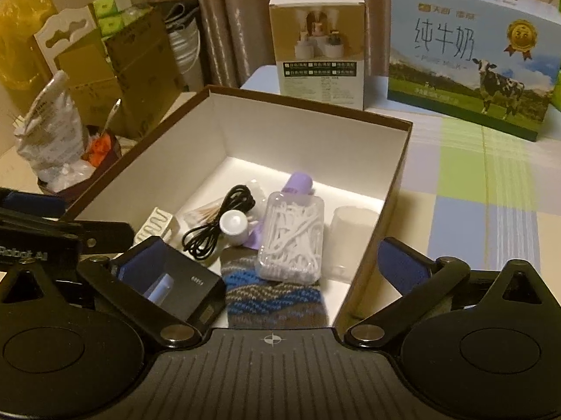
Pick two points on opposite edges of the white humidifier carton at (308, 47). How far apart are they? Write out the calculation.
True span ≈ 13.0 cm
Endpoints: (273, 48), (364, 46)
Span in the image = √((364 − 273)² + (48 − 46)²) = 91 px
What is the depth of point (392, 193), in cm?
23.8
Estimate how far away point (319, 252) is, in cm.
28.2
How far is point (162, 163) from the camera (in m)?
0.350
